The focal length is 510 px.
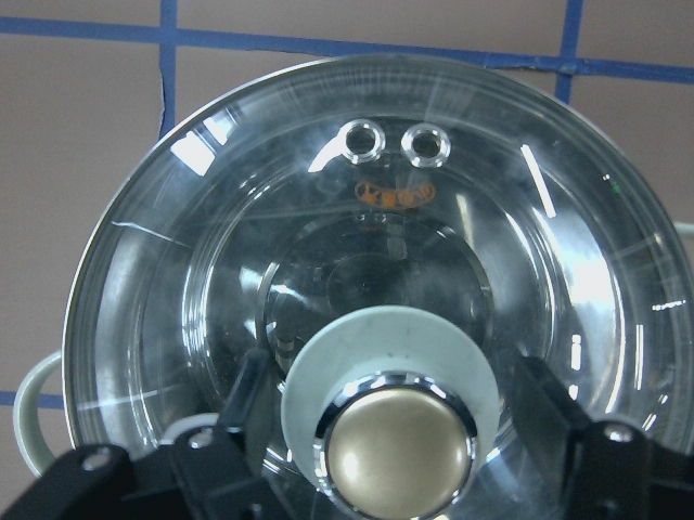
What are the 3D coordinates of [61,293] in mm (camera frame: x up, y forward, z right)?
(-23, 325, -189)

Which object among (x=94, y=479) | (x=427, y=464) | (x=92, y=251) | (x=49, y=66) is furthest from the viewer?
(x=49, y=66)

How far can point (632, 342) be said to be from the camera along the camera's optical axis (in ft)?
0.641

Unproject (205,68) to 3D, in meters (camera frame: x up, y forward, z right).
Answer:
(0.115, 0.307, -0.091)

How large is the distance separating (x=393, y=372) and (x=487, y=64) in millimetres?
235

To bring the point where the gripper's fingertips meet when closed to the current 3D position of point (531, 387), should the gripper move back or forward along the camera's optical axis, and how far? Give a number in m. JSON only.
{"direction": "back", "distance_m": 0.027}

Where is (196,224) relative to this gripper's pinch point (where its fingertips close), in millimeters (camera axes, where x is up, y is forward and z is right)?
(51, 30, -71)

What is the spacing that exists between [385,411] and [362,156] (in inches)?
2.76

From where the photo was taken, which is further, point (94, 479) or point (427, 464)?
point (427, 464)

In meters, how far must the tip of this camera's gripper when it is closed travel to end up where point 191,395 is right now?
0.083

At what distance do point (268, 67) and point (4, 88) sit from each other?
0.162 m

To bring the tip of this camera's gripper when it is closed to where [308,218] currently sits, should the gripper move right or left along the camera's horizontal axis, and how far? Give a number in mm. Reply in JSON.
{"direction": "left", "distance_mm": 25}

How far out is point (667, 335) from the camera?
0.190 meters

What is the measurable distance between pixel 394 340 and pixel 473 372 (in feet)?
0.087

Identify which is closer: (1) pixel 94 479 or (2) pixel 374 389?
(1) pixel 94 479

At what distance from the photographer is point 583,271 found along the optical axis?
19.3cm

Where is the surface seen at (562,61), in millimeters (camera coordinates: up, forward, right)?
(120, 308, 126)

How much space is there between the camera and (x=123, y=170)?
31.5 centimetres

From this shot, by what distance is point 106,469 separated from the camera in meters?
0.095

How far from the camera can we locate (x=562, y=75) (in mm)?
309

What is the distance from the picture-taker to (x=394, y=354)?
0.147m

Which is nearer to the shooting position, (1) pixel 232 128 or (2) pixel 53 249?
(1) pixel 232 128

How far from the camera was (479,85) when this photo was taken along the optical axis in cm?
17.8

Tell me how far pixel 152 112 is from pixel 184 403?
19.3 cm

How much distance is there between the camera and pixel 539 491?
0.645 feet

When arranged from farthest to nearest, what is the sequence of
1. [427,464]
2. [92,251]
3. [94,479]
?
[92,251], [427,464], [94,479]

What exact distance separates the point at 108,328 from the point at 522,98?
170mm
